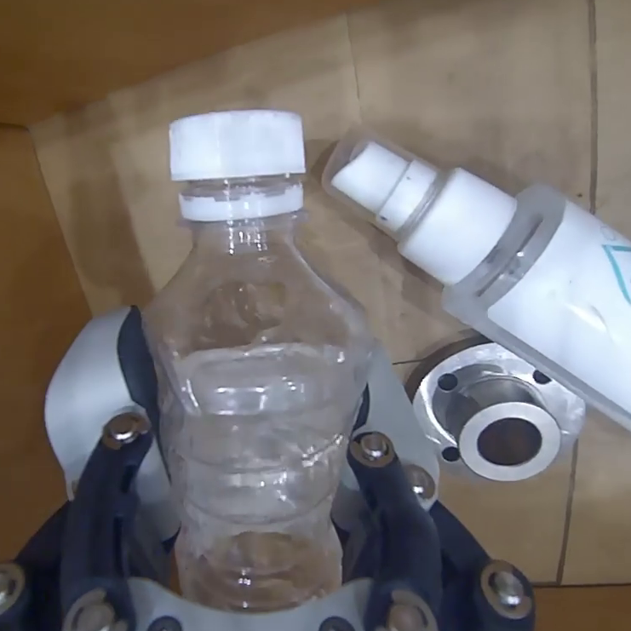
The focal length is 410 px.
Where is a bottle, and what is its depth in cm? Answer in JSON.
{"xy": [260, 352], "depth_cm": 9.9}
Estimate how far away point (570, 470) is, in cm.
15.2
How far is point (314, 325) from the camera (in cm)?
10.3
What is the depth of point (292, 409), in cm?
9.9
